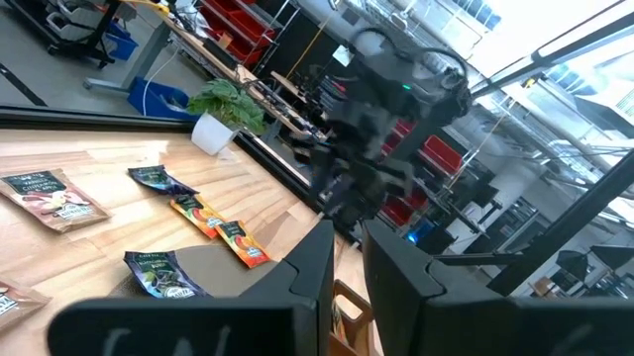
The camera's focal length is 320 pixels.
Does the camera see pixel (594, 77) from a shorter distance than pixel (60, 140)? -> No
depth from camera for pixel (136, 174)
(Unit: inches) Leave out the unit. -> 16
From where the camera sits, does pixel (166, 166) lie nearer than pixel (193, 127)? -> Yes
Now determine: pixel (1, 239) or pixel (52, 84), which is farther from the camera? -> pixel (52, 84)
